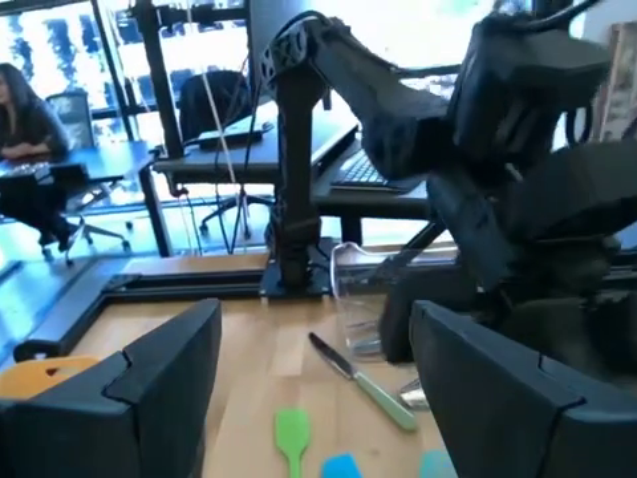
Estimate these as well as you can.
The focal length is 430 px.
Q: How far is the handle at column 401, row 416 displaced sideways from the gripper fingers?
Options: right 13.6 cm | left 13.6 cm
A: right 13.6 cm
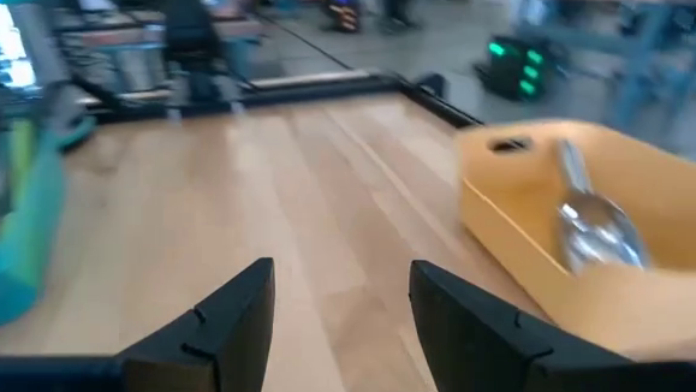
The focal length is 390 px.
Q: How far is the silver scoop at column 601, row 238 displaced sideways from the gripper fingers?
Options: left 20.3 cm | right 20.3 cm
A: right 20.3 cm
